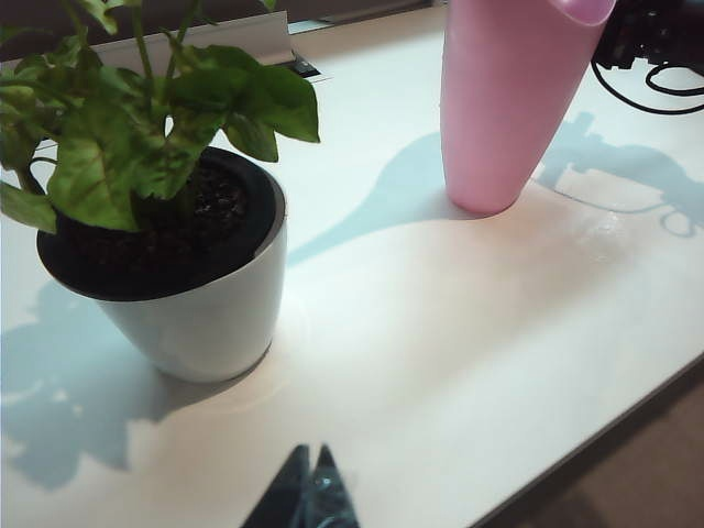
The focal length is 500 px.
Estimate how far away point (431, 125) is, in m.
0.627
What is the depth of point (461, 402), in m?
0.360
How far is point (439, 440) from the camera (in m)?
0.339
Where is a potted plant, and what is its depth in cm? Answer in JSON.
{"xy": [160, 224], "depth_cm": 28.7}
